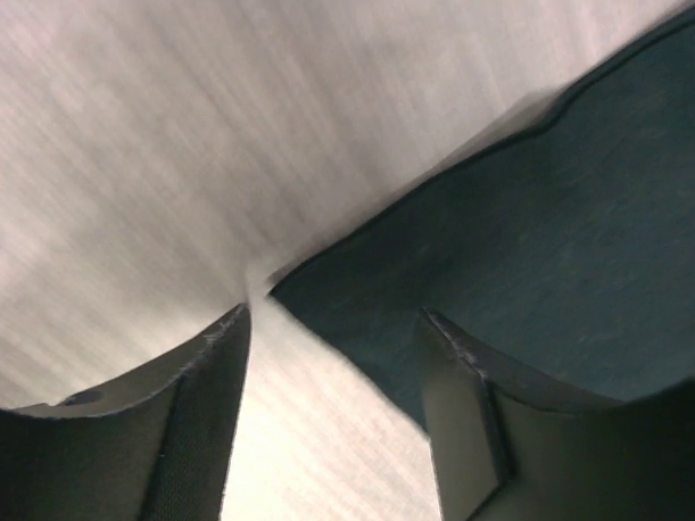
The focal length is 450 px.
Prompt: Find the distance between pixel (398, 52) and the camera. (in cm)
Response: 11.9 centimetres

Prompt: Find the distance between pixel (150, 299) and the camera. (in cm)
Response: 14.1 centimetres

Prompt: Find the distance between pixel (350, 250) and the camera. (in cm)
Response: 14.5 centimetres

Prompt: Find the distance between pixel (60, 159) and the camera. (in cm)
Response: 11.7 centimetres

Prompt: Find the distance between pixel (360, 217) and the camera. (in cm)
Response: 14.0 centimetres

